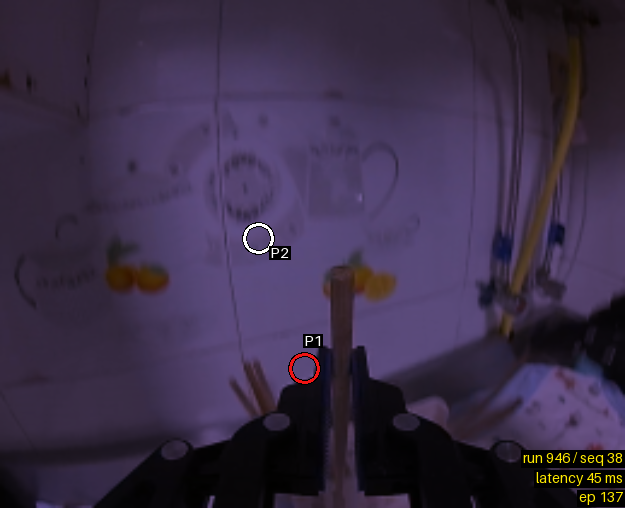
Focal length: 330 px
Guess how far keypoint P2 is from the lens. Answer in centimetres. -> 32.7 cm.
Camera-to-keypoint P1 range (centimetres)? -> 39.0 cm.
